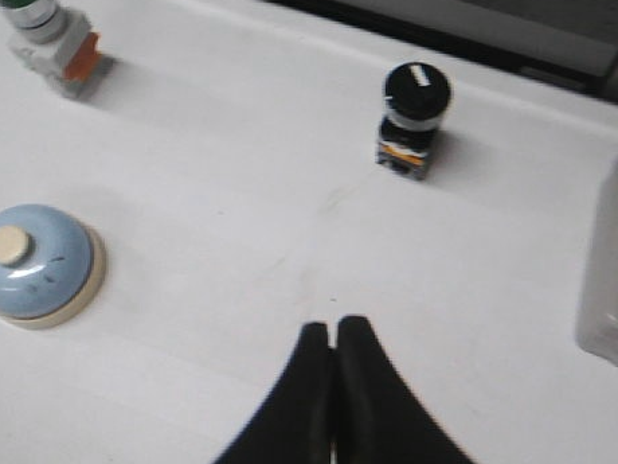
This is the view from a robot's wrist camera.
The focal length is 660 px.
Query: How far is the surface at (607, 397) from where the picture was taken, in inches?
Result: 13.0 in
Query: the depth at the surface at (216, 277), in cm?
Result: 36.0 cm
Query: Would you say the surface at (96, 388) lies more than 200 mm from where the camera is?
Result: yes
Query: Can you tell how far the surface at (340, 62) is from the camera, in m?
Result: 0.410 m
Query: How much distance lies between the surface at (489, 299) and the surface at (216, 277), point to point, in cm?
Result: 14.6 cm
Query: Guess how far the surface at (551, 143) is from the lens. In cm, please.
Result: 38.5 cm
